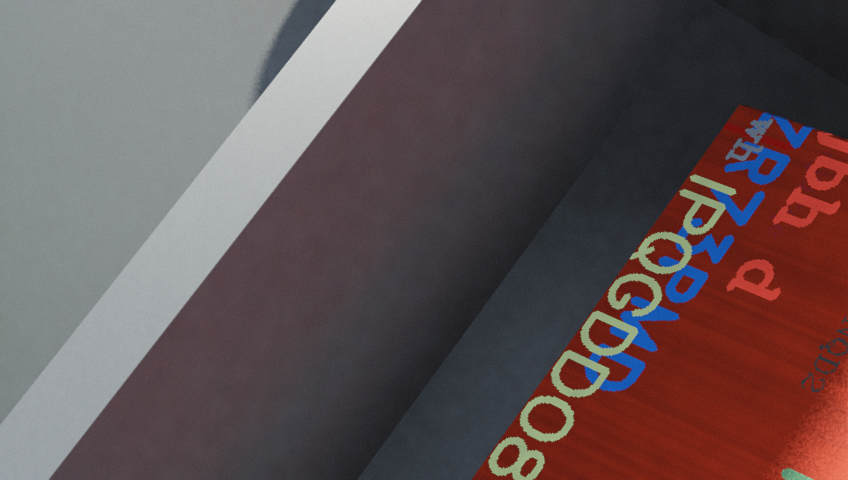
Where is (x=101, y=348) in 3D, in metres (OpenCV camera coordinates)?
(-0.039, 0.013, 0.245)

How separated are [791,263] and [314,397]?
0.104 metres

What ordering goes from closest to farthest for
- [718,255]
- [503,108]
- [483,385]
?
1. [503,108]
2. [718,255]
3. [483,385]

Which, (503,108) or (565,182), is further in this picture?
(565,182)

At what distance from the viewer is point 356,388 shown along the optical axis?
388mm

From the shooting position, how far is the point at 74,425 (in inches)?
9.55

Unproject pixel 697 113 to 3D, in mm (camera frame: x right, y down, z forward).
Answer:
(65, -30, 487)

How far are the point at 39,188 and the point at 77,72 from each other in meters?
0.030

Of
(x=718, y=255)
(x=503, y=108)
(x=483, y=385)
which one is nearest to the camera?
(x=503, y=108)

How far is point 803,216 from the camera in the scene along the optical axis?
40.6cm

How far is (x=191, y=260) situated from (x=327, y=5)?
10.09 inches

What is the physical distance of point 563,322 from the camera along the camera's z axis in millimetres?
471

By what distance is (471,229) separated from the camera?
394mm

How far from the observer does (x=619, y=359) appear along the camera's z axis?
1.333 feet

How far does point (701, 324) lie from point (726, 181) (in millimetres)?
34

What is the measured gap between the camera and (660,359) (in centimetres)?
40.2

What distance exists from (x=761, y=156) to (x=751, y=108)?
13mm

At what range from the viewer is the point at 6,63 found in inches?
19.42

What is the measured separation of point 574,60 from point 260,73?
0.424 ft

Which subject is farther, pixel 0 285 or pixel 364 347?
pixel 0 285

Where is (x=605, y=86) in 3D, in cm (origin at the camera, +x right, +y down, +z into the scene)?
(3.8, -3.3, 43.5)

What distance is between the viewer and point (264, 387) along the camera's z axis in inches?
12.41
